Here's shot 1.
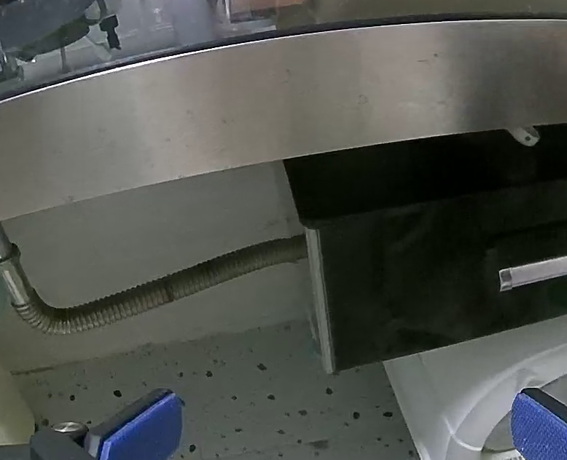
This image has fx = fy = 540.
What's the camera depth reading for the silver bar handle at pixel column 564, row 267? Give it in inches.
~17.6 in

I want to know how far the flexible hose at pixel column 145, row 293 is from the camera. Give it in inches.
~28.4 in

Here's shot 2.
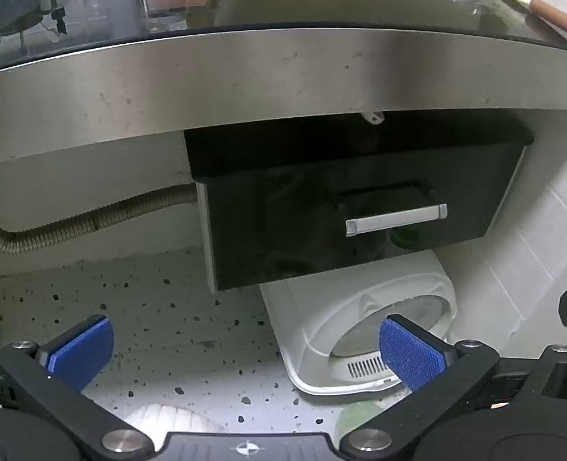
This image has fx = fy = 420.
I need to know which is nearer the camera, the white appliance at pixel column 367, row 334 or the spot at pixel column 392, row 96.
The spot at pixel column 392, row 96

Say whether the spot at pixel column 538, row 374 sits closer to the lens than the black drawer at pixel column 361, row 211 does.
Yes

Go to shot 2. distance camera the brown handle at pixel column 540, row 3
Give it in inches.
~14.0 in

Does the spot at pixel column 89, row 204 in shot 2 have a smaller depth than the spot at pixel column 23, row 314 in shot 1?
No

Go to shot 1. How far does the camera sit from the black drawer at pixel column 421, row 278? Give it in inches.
~18.3 in

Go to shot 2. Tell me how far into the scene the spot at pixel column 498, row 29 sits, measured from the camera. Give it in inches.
~11.6 in

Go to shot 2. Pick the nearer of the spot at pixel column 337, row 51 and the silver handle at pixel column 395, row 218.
The spot at pixel column 337, row 51

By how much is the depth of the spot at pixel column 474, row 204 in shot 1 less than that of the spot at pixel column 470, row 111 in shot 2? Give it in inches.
3.8 in

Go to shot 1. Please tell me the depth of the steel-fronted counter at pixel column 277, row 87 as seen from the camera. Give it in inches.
~10.4 in

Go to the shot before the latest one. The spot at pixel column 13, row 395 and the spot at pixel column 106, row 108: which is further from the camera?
The spot at pixel column 13, row 395

